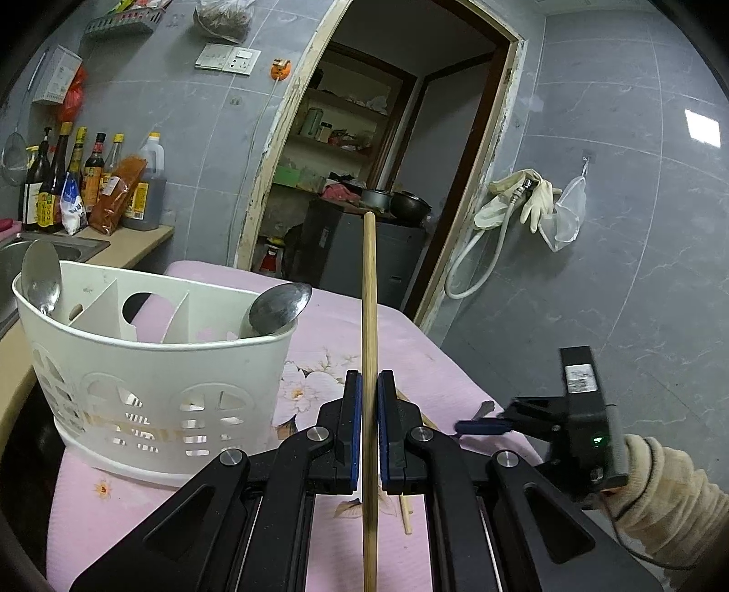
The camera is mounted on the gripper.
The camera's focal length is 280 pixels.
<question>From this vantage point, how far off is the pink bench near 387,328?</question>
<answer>about 49.5 centimetres</answer>
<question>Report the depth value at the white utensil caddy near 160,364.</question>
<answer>about 9.2 centimetres</answer>
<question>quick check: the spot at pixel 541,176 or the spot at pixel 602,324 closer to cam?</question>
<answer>the spot at pixel 602,324</answer>
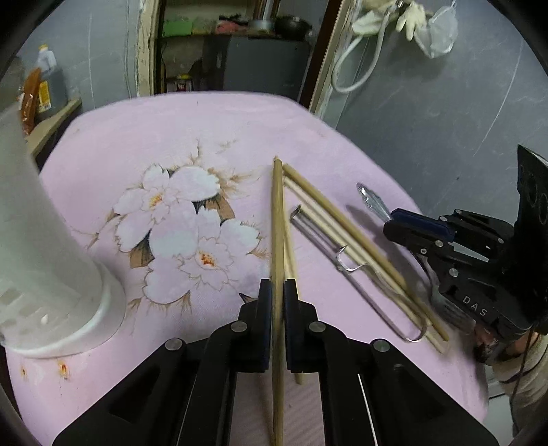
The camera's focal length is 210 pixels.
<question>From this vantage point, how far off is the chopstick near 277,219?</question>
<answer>about 15.9 centimetres</answer>
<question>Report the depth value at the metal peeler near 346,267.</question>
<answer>about 15.4 centimetres</answer>
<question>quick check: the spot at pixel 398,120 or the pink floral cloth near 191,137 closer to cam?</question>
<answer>the pink floral cloth near 191,137</answer>
